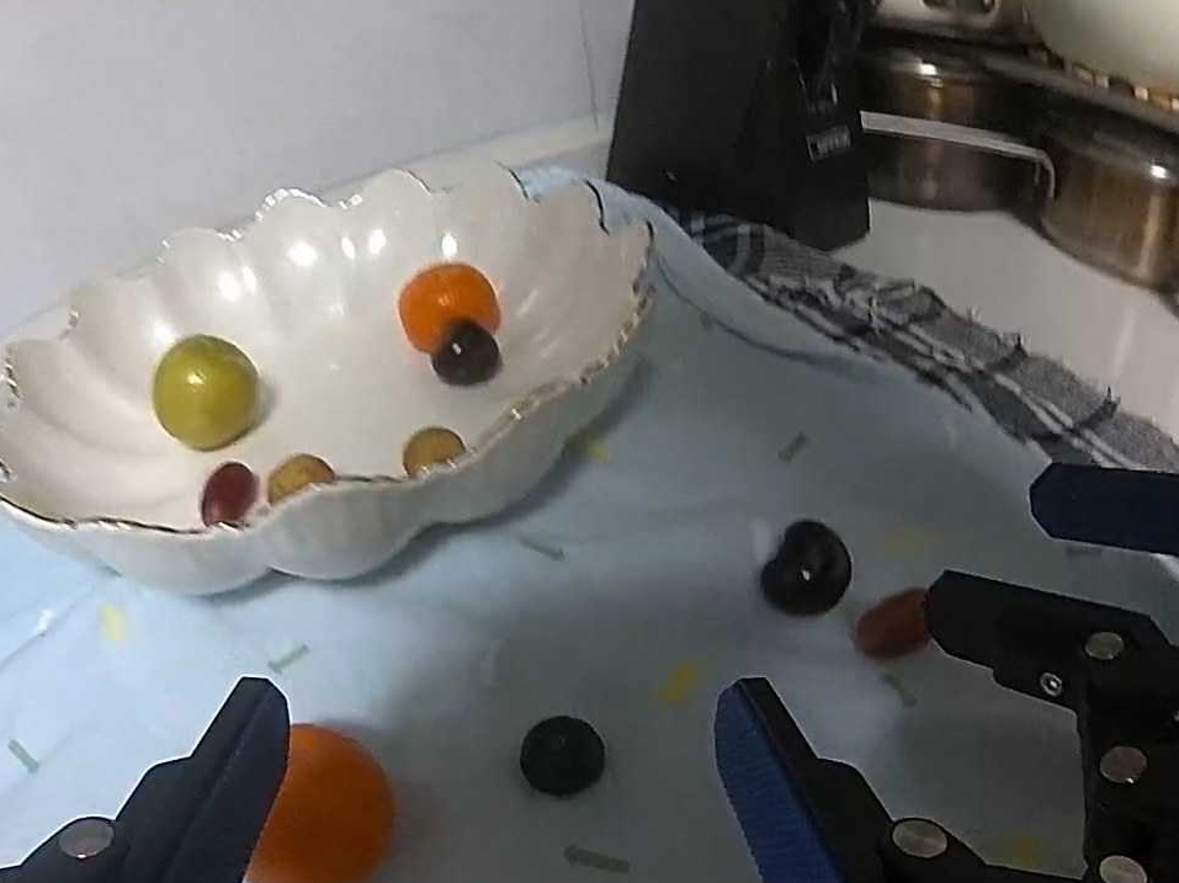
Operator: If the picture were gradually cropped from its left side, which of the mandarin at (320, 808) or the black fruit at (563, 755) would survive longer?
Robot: The black fruit.
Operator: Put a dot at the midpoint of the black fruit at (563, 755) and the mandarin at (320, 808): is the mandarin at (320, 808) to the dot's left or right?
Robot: Left.
